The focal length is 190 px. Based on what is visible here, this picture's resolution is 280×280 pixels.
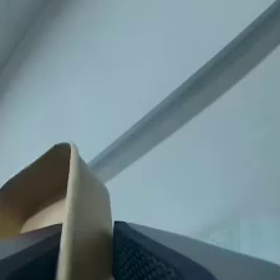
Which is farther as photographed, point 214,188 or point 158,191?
point 158,191

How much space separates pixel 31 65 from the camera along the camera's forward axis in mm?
1555

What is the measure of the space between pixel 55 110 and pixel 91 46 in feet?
1.902

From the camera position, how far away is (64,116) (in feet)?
4.473

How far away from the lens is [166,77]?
1.063m

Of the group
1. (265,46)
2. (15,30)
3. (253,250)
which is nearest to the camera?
(253,250)

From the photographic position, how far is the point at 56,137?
1389mm

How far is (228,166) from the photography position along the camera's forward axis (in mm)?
1071

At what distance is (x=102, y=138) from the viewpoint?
122.3 cm

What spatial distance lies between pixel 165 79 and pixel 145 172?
614mm

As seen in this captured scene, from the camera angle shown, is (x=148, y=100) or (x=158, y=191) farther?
(x=158, y=191)

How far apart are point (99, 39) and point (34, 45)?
32.69 inches

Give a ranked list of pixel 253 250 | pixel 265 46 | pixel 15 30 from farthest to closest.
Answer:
pixel 15 30 → pixel 265 46 → pixel 253 250

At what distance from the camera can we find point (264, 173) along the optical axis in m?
0.989

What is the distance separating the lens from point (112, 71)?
120.0 centimetres

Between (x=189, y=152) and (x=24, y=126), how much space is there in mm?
1474

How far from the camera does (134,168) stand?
1300 millimetres

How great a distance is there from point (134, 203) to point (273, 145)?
931 mm

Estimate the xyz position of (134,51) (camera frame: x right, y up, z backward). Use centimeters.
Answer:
(-1.9, 56.4, -113.8)

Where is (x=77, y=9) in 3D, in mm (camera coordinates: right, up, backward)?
(-490, 1120, -1338)

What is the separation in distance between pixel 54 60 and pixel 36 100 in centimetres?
39.6

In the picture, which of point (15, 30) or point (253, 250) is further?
point (15, 30)

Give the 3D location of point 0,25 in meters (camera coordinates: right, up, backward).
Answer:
(-1.346, 1.166, -1.366)
